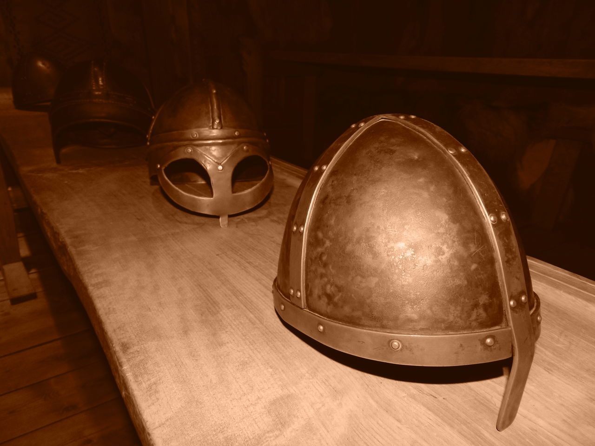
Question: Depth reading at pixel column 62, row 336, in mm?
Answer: 792

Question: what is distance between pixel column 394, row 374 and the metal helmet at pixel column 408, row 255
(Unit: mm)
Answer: 127

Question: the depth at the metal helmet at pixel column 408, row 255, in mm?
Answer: 373

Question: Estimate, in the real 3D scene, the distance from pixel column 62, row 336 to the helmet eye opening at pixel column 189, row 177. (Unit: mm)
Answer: 328

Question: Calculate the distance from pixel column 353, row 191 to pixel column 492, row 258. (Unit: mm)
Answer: 118

